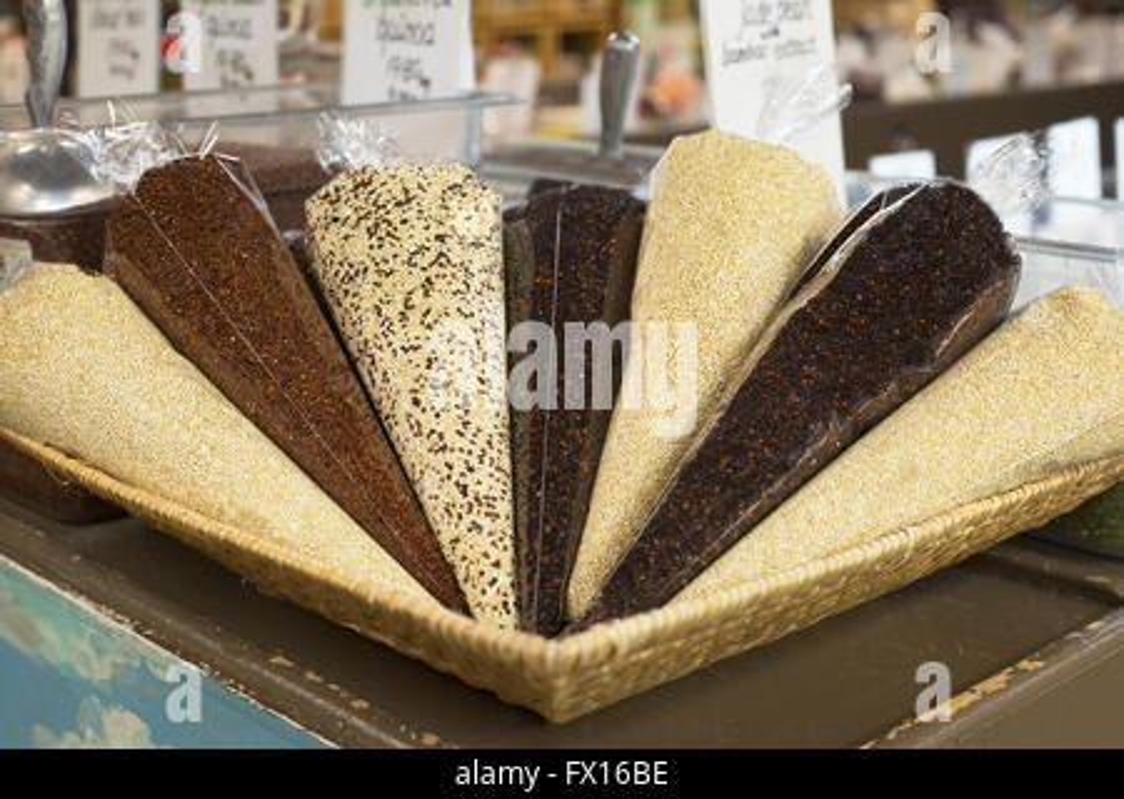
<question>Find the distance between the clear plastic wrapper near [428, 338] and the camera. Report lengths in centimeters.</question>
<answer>approximately 109.6 cm</answer>
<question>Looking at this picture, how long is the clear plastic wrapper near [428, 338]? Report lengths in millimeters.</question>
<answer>approximately 288 mm</answer>
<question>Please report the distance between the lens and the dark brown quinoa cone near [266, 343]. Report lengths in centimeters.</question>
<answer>approximately 110.5 cm</answer>
